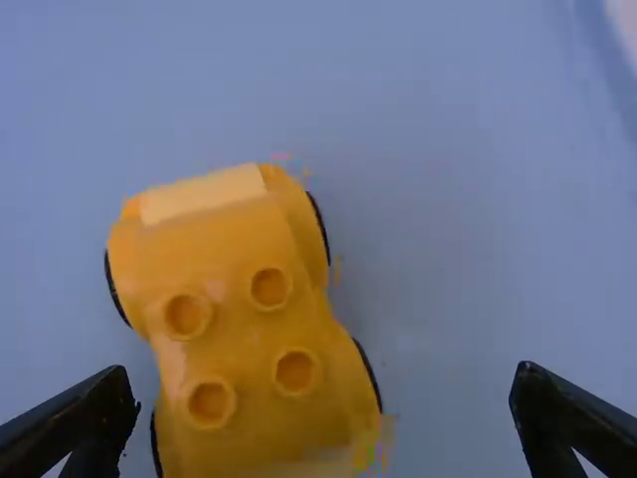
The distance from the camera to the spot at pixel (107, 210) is 134mm.
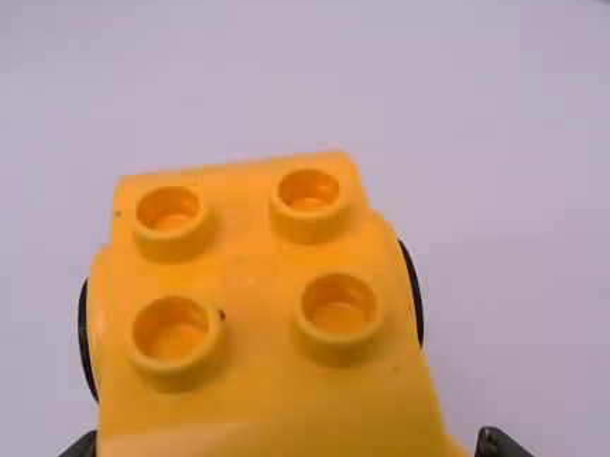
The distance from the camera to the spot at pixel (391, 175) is 223mm.
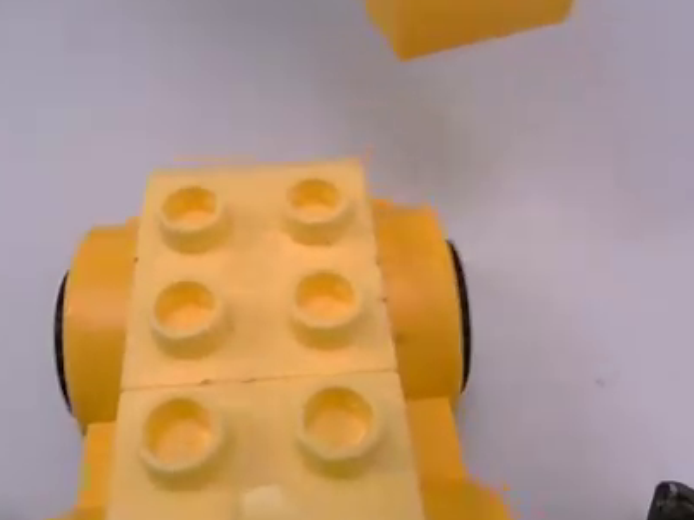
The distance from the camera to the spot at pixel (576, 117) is 173mm.
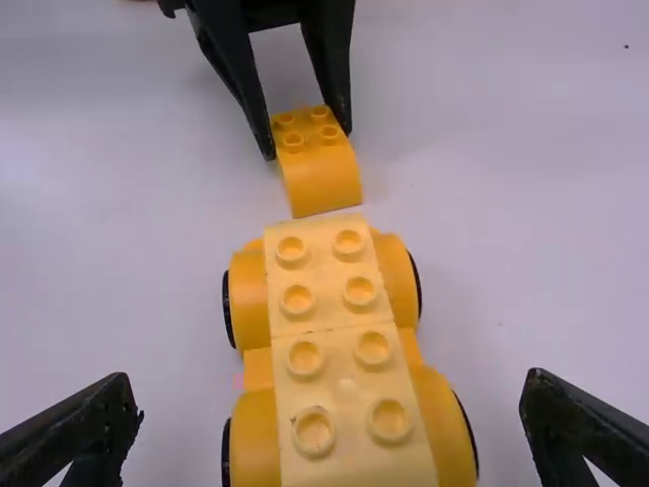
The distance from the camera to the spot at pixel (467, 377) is 132mm.
